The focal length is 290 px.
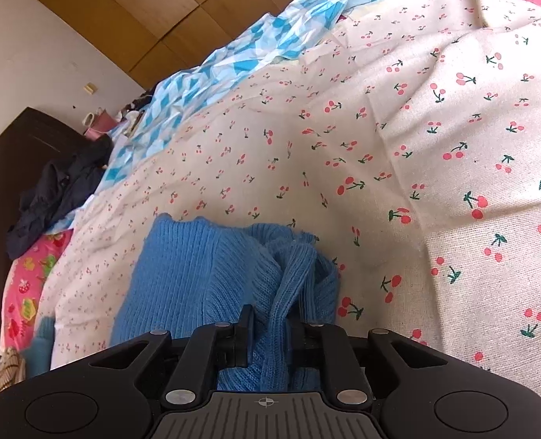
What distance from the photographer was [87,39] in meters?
1.703

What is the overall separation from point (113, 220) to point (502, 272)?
59.6 centimetres

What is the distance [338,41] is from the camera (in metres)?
0.354

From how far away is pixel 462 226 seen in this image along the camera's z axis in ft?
0.384

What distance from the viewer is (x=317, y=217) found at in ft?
0.680

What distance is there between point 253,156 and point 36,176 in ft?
4.351

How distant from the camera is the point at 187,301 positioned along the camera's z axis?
0.166 m

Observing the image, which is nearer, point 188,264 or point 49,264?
point 188,264

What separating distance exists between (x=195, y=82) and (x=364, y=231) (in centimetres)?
81.2

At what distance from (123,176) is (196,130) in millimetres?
379

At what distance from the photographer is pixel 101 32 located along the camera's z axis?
5.503 ft

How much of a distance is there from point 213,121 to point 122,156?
0.618 metres

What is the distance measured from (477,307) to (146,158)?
662mm

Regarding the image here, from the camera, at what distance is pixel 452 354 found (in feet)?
0.312

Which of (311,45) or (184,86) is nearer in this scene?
(311,45)

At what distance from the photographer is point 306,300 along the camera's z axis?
0.440ft

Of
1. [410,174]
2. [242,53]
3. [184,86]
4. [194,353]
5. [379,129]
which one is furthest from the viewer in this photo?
[184,86]

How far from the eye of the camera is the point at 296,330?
0.325 feet

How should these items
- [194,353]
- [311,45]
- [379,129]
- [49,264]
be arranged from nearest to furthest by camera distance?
[194,353], [379,129], [311,45], [49,264]

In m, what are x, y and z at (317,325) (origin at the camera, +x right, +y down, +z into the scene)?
(0.017, 0.037, 0.098)

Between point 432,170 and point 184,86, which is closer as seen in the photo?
point 432,170

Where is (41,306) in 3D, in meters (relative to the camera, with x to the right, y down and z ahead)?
(-0.621, 0.221, 0.588)

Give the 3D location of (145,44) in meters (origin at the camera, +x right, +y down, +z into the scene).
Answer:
(-0.948, -1.375, 1.817)
